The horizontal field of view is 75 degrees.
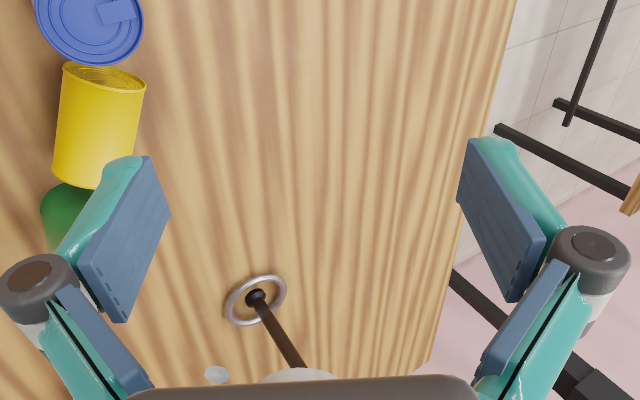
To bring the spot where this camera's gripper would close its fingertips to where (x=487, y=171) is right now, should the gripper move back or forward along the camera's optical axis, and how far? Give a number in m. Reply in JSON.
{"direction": "back", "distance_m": 0.021}

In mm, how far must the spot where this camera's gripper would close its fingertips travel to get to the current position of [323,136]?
472

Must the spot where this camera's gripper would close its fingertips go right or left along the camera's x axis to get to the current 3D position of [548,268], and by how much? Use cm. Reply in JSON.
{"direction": "right", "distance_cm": 5.1}

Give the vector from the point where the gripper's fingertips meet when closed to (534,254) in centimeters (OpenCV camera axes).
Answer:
(5.3, 2.0, -3.9)

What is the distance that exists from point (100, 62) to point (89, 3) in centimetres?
4.0

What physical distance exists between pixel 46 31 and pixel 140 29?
0.198 ft

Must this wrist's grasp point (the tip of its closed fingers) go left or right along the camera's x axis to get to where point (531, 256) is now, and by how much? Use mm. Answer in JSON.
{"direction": "right", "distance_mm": 52}

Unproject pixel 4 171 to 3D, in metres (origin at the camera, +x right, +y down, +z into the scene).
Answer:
(-0.304, -0.027, 0.404)

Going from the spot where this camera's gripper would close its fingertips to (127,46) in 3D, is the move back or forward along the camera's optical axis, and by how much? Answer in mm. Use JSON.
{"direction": "forward", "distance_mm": 180}

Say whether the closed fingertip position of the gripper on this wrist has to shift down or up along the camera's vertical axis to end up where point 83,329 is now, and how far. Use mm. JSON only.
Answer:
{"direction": "down", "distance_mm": 33}

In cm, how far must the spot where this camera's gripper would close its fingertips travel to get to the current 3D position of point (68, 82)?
31.4

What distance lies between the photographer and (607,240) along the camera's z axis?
9.1 cm

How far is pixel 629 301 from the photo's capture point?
2.807 meters

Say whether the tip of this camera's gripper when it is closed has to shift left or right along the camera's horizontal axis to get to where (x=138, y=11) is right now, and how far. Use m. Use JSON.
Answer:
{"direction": "left", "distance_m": 0.130}

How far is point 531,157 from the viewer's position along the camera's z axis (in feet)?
9.274

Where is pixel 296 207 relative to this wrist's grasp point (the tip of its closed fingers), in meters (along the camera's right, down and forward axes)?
(-0.033, 0.019, 0.513)

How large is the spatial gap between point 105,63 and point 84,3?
41 millimetres

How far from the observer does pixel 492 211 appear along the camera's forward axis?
113mm

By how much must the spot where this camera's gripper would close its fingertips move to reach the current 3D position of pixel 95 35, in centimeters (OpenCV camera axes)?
(-15.8, -11.0, 16.5)

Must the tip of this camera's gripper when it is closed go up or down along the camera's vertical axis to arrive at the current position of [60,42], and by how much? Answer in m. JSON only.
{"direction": "up", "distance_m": 0.102}
